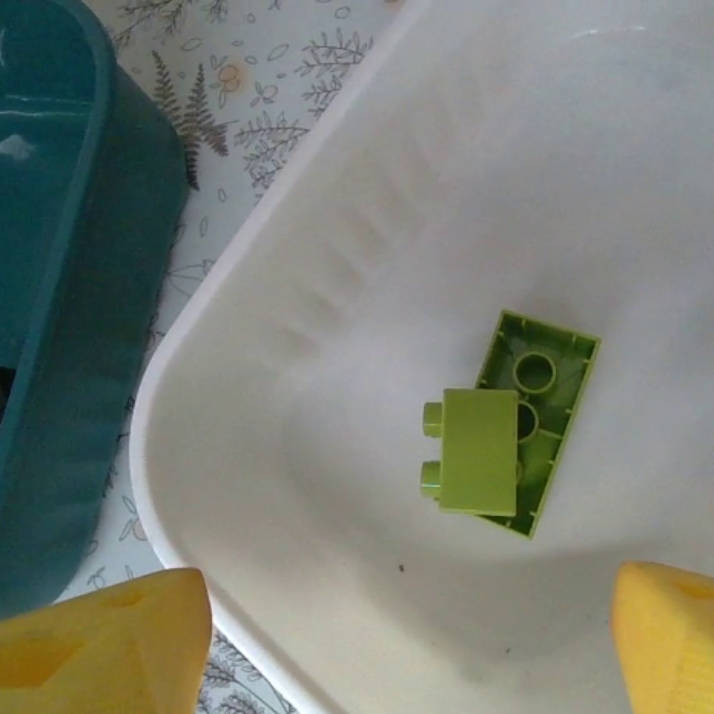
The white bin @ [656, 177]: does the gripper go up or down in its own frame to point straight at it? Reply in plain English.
To aim directly at the white bin @ [656, 177], the end effector must shift, in its own frame, up.
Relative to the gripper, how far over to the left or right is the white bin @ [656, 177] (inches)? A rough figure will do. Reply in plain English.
To be in line with the white bin @ [656, 177], the fingertips should slide 3 inches right.
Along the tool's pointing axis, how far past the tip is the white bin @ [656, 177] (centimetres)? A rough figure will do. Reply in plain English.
The remaining forward travel before the fingers are even with the white bin @ [656, 177] is 14 centimetres.
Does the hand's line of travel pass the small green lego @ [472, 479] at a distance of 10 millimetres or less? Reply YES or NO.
NO
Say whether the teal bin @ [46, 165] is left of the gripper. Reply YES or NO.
YES
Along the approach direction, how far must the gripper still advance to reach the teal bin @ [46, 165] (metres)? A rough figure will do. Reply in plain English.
The approach depth from the fingertips to the teal bin @ [46, 165] is about 0.22 metres.
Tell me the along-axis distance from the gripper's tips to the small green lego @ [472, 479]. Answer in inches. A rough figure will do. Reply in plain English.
The axial distance from the jaws to the small green lego @ [472, 479] is 2 inches.
